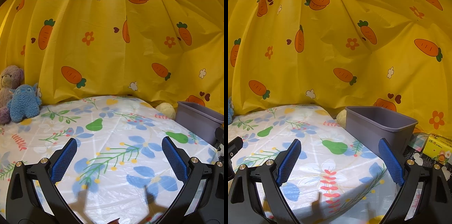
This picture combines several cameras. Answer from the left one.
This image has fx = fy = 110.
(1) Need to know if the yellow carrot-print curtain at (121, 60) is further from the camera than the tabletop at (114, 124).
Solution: Yes
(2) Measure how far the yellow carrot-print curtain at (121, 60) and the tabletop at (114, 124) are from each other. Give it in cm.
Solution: 31.1cm
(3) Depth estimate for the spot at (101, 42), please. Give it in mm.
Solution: 440mm
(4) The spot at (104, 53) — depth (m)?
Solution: 0.464m
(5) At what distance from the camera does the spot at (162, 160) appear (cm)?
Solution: 21.7cm
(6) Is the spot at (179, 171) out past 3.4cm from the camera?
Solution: Yes
